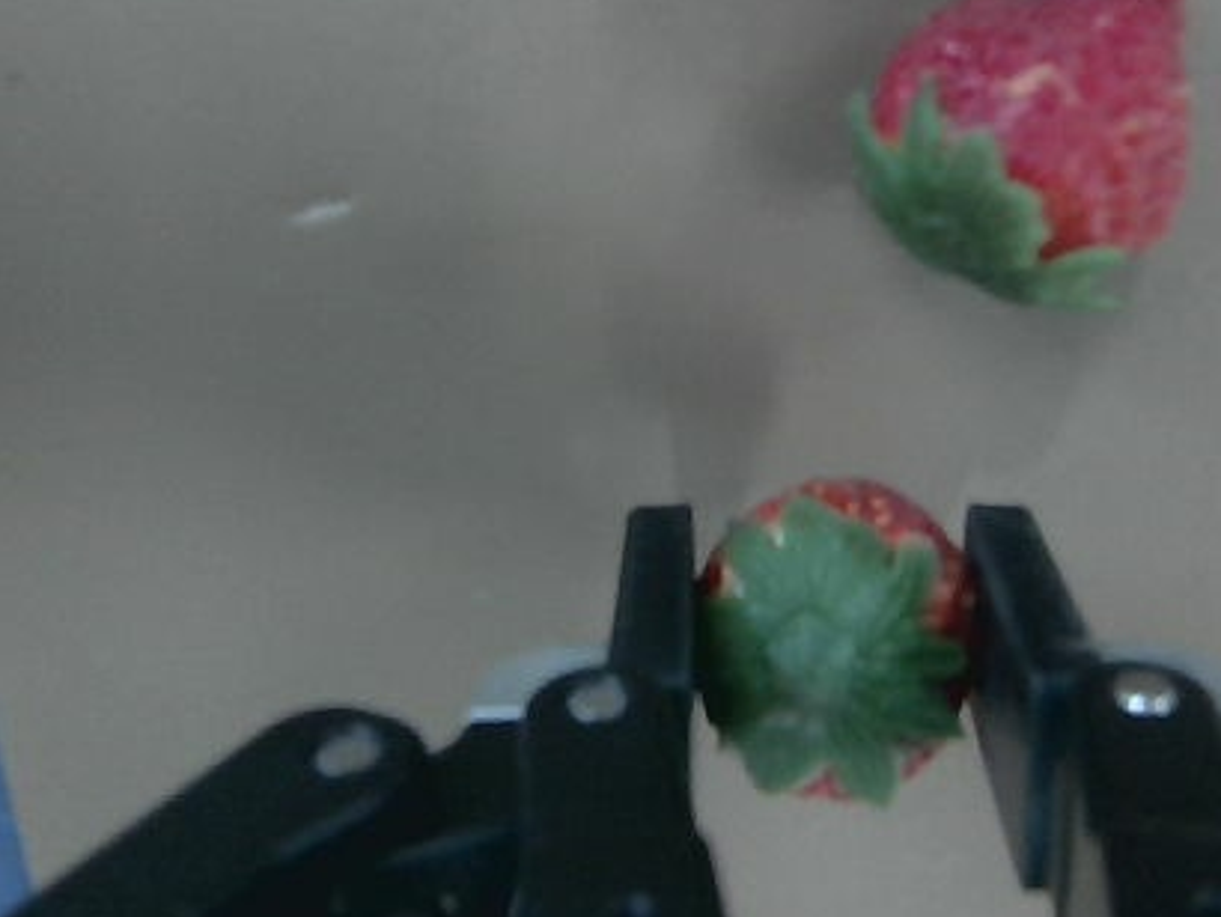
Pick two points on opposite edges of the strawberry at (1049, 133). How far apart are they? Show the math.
Physical size ≈ 3.1 cm
Endpoints: (855, 149), (1188, 123)
Size in pixels = √((1188 − 855)² + (149 − 123)²) = 334 px
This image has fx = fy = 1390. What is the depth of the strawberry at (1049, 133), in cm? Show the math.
Depth = focal length × physical size ÷ size in pixels = 1390 × 3.1 ÷ 334 = 12.9 cm
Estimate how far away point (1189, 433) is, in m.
0.173
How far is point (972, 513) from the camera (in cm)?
15.5
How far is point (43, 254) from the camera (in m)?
0.146
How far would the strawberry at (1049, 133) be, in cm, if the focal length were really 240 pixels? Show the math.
Depth = focal length × physical size ÷ size in pixels = 240 × 3.1 ÷ 334 = 2.2 cm
